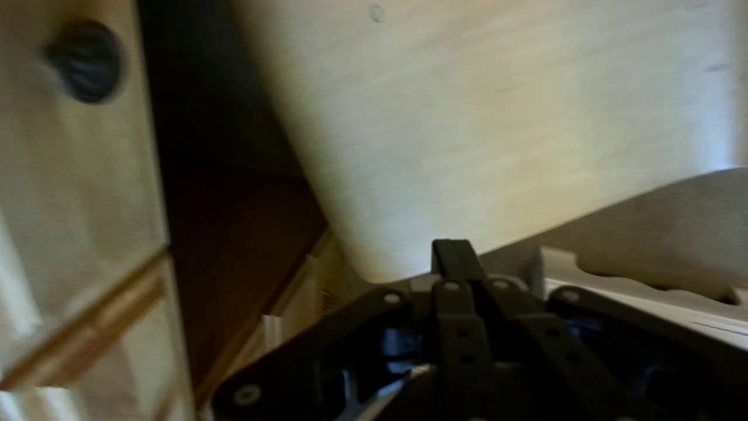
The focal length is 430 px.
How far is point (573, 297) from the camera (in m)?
0.118
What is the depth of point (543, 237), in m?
0.885
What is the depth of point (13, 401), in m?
0.200
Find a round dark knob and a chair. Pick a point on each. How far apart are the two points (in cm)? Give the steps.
Round dark knob: pixel (91, 62), depth ≈ 16.1 cm
Chair: pixel (467, 117), depth ≈ 39.8 cm
Gap across the image ≈ 19.4 cm
Depth gap = 39.8 − 16.1 = 23.7 cm
Distance = √(gap across the image² + depth gap²) = √(19.4² + 23.7²) = 30.6 cm
